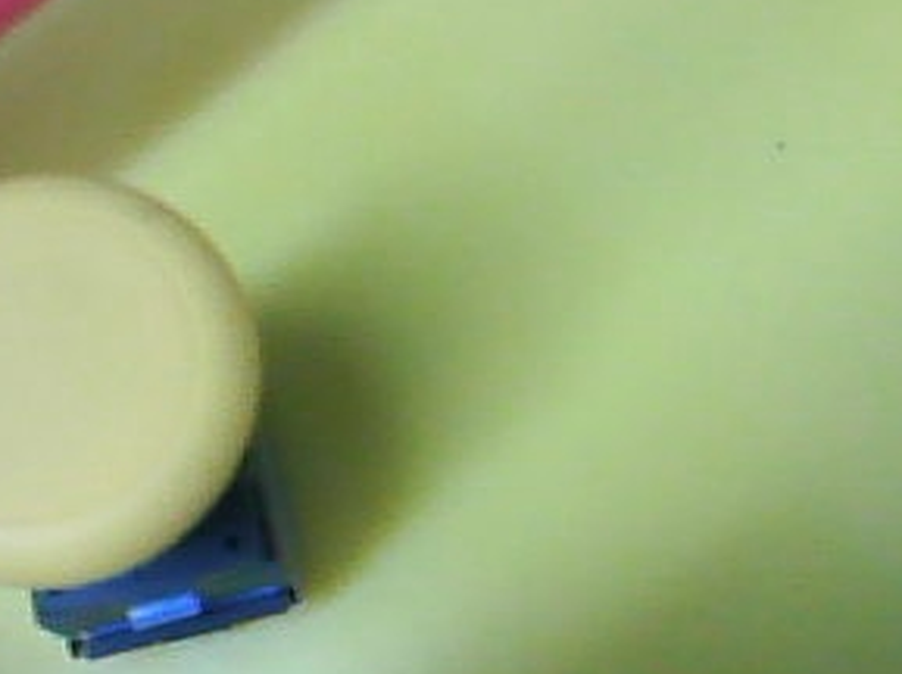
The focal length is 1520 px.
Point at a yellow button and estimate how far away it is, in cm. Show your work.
Location: (51, 335)
Edge pixels: (48, 179), (48, 585)
Apparent size = 585 - 179 = 406 px
Physical size ~ 3.8 cm
Depth = focal length * physical size / apparent size = 1520 * 3.8 / 406 = 14.2 cm
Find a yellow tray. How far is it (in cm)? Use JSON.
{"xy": [759, 226], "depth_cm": 21.0}
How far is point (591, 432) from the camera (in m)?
0.207
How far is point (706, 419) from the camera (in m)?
0.205
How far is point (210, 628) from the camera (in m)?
0.201
